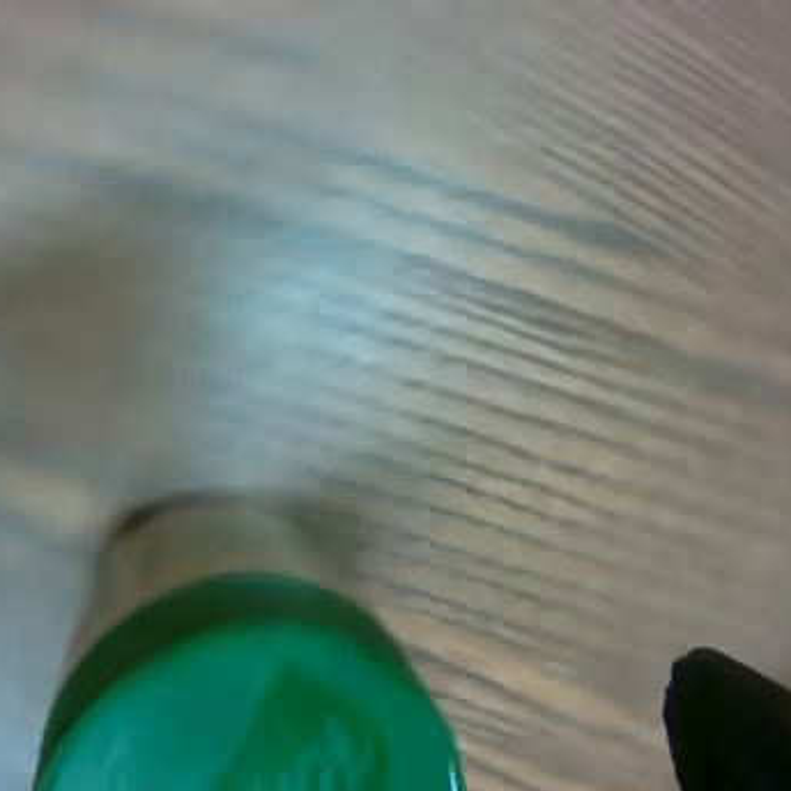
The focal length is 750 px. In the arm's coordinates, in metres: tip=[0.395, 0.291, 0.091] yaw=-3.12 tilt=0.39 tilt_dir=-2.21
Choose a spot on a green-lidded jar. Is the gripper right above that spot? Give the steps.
Green-lidded jar: at (244, 716)
Going straight down, the gripper lands at: (302, 665)
Error right in the image ≈ -0.008 m
Error up in the image ≈ -0.007 m
Image right, in the arm's axes = (cos(yaw), sin(yaw)) = (cos(-3.12), sin(-3.12)) = (-1.000, -0.022)
Image up, in the arm's axes = (-sin(yaw), cos(yaw)) = (0.022, -1.000)
Move = error right * image right + error up * image up = -0.008 * (-1.000, -0.022) + (-0.007) * (0.022, -1.000) = (0.008, 0.007) m
Target = tip + move = (0.395, 0.291) + (0.008, 0.007) = (0.403, 0.298) m
Distance to move = sqrt(0.008^2 + 0.007^2) = 0.011 m
Lined up (within 0.02 m)? 0.011 < 0.02, so yes
